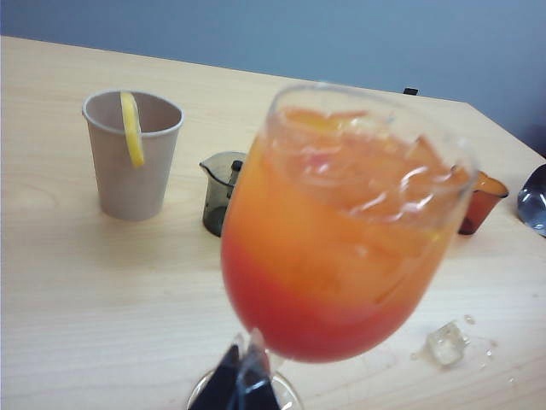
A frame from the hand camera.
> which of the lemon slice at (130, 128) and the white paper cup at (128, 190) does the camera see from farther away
The white paper cup is the farther one.
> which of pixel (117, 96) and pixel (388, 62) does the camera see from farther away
Pixel (388, 62) is the farther one.
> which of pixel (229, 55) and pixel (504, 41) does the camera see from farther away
Pixel (504, 41) is the farther one.
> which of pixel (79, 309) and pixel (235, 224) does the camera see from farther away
Pixel (79, 309) is the farther one.
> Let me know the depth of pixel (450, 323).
The camera is 0.341 m from pixel (450, 323).
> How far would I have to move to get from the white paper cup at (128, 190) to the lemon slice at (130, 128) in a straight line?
Around 0.078 m.
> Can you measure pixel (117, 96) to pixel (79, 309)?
Roughly 0.174 m in a straight line.
